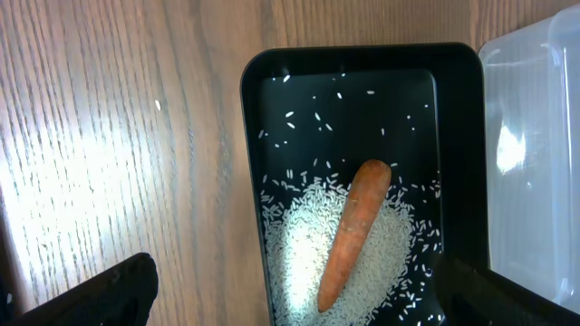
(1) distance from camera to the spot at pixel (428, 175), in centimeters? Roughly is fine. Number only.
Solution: 27
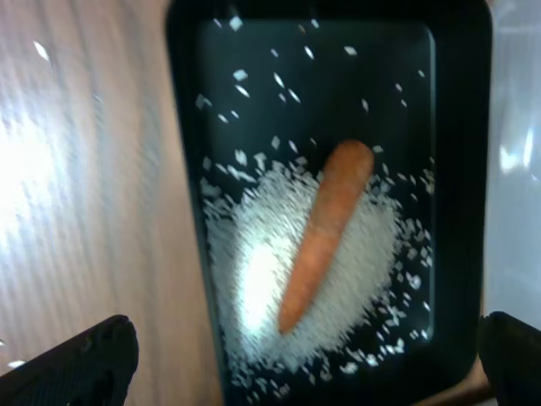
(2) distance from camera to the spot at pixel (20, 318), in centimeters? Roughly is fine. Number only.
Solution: 21
